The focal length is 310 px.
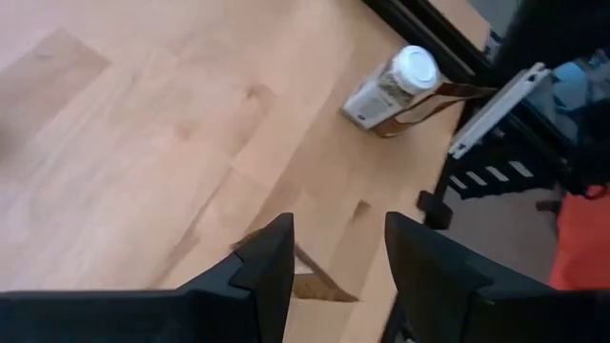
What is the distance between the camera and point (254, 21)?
13.64 inches

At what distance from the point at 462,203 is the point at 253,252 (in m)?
1.665

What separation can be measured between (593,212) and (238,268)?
90.63 inches

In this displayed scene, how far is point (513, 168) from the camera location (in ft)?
1.745

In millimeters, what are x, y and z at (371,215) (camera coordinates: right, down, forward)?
(73, 48, 356)

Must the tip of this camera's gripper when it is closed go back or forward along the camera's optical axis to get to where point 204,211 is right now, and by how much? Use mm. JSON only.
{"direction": "forward", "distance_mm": 173}

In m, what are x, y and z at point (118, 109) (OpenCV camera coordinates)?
(-0.167, -0.058, 0.272)

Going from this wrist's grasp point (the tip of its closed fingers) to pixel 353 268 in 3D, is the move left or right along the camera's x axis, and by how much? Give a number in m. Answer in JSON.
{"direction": "right", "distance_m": 0.039}

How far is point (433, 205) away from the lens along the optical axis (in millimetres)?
390

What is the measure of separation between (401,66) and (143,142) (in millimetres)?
244

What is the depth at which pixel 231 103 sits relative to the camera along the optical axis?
0.316m

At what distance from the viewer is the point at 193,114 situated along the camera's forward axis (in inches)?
11.73

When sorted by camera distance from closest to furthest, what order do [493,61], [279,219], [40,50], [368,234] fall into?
1. [279,219]
2. [40,50]
3. [368,234]
4. [493,61]

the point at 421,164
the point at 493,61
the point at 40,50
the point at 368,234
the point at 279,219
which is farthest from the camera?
the point at 493,61

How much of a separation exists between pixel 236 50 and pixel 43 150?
197 millimetres

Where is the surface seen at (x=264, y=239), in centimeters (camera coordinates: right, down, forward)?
(-1.1, 1.7, 8.2)

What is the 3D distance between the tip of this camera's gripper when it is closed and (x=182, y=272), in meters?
0.206

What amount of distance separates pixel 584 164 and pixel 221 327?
64.3 cm

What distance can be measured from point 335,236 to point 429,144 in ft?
0.634

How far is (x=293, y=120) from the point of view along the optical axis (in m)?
0.341

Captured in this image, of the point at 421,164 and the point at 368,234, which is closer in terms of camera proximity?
the point at 368,234

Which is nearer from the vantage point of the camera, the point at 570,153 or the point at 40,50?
the point at 40,50

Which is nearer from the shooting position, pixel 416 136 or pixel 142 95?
pixel 142 95

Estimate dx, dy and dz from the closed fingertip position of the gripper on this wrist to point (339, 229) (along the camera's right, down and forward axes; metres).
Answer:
(0.025, 0.040, 0.227)

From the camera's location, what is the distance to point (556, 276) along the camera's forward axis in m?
1.659

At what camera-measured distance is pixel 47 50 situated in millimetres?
258

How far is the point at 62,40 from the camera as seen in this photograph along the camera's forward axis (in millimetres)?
265
